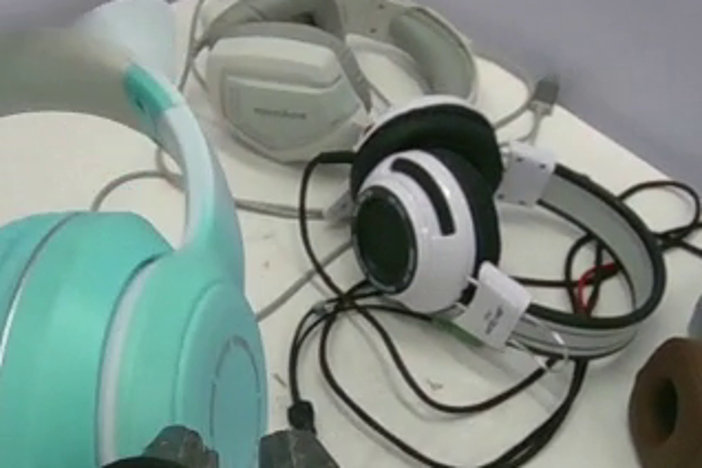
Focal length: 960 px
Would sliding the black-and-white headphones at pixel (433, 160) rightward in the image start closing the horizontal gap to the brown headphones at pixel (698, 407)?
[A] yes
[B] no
A

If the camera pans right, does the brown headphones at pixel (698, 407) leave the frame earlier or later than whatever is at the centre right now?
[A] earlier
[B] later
B

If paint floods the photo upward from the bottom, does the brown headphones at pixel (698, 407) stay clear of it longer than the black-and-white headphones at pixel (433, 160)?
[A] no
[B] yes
A

